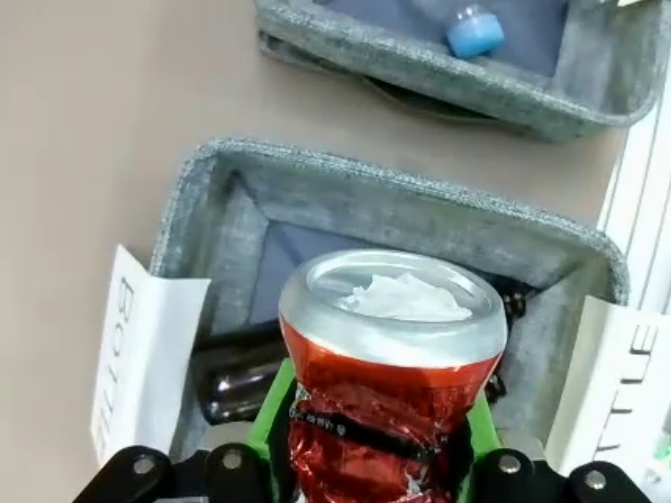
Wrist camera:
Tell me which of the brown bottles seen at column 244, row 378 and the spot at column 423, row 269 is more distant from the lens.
The brown bottles seen at column 244, row 378

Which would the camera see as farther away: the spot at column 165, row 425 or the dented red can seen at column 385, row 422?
The spot at column 165, row 425

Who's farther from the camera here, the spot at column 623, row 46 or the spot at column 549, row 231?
The spot at column 623, row 46

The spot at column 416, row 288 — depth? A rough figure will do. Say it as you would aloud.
Thirteen centimetres

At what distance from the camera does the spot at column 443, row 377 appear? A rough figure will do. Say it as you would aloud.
Eleven centimetres

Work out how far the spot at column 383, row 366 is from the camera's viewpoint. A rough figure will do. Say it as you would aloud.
Eleven centimetres

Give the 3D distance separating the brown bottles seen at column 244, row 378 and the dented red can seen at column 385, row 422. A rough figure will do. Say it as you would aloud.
Twenty centimetres

